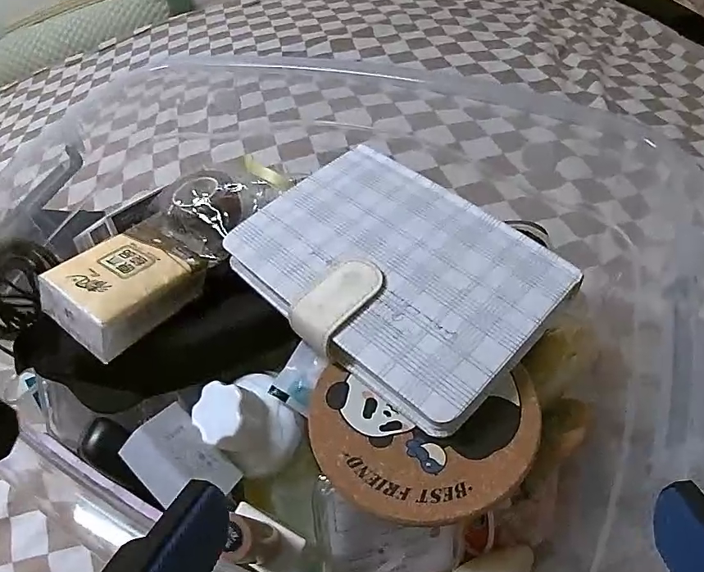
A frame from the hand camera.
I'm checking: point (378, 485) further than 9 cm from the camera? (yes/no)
Yes.
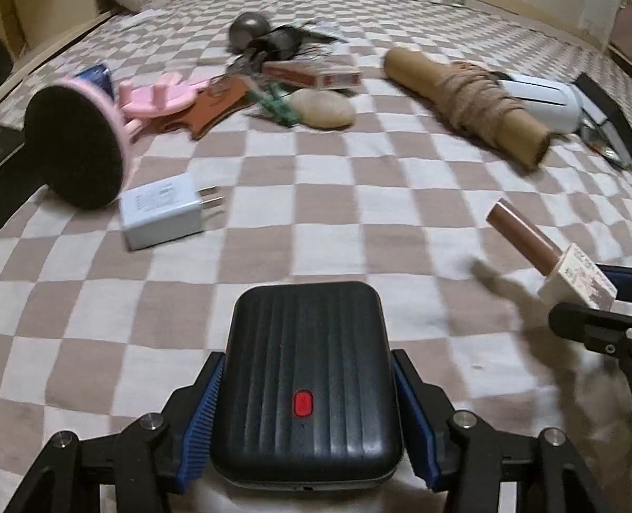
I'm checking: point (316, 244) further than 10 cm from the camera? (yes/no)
Yes.
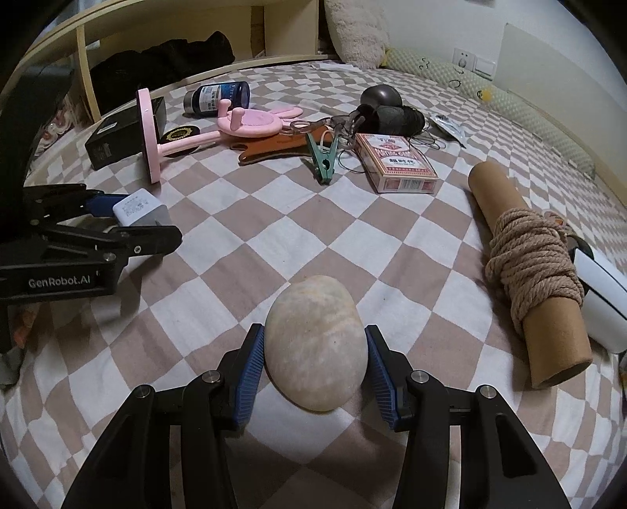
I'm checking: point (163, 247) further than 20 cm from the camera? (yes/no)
No.
